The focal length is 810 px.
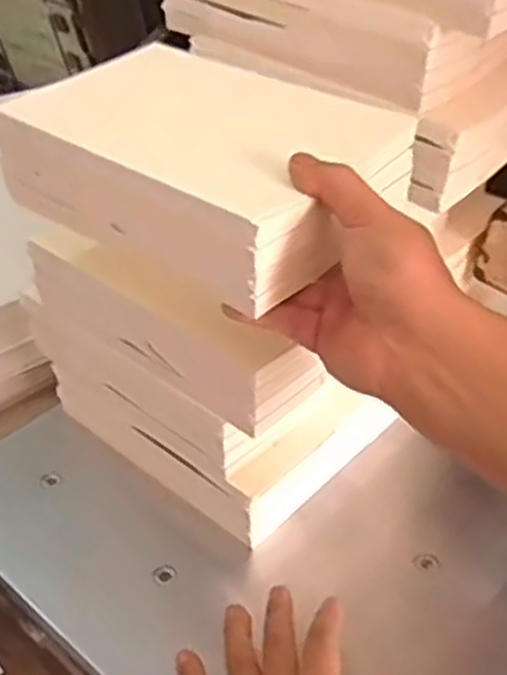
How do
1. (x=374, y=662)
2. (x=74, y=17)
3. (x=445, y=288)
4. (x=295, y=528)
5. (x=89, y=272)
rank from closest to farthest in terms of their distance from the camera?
(x=445, y=288), (x=89, y=272), (x=295, y=528), (x=374, y=662), (x=74, y=17)

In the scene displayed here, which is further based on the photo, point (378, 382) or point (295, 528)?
point (295, 528)

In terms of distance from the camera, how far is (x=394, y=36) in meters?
0.502

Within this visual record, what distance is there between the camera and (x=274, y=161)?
44.9cm

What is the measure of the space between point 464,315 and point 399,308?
29 mm

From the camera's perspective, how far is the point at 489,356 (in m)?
0.366

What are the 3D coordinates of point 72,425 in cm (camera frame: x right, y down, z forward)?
(-15.5, 7.5, 68.1)

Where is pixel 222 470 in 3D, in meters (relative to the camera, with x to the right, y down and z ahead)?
(-0.022, 0.093, 0.562)

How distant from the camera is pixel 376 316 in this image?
39.1cm

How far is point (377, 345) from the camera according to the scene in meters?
0.391

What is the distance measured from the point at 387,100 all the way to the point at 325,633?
1.107 ft

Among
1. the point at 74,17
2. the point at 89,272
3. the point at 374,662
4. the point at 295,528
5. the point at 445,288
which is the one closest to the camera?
the point at 445,288

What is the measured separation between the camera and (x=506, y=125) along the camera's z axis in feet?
1.922

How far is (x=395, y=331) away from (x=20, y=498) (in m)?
0.364

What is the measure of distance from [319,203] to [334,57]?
0.153 m

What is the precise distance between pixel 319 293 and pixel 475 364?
111mm

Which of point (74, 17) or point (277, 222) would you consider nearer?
point (277, 222)

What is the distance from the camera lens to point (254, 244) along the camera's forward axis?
1.336 feet

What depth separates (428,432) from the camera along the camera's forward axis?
392mm

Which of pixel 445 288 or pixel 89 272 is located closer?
pixel 445 288

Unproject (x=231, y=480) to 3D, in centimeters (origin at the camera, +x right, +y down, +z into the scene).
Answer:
(-1.6, 10.0, 56.2)

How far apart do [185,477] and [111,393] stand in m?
0.086

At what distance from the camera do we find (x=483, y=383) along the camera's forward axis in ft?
1.200
